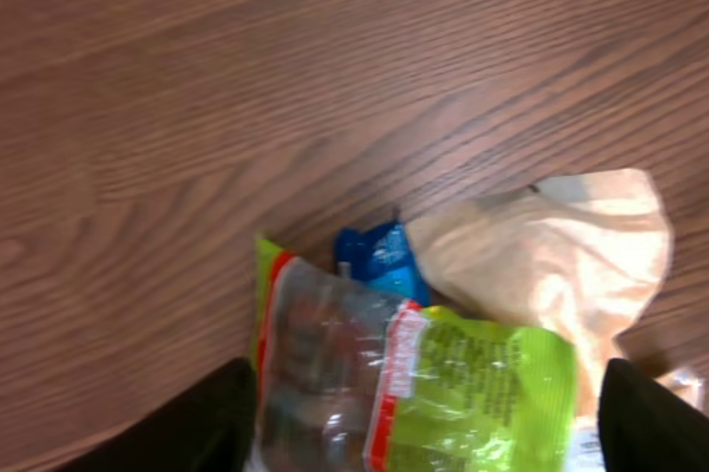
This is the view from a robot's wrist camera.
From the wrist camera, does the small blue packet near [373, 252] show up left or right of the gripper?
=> left
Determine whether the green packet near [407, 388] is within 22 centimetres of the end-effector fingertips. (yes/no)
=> yes
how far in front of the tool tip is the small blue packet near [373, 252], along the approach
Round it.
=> 13 centimetres
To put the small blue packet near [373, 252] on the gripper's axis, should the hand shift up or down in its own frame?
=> down
